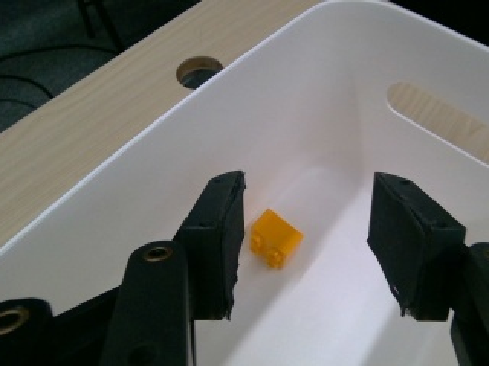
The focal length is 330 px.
The width of the orange block is 3.3cm.
